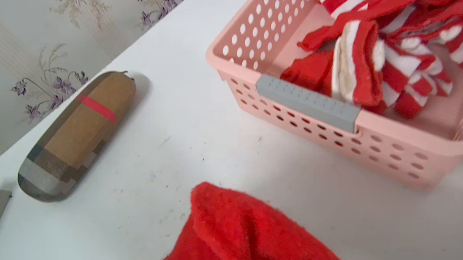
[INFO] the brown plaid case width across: 5.9 cm.
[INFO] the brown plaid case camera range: 32.2 cm.
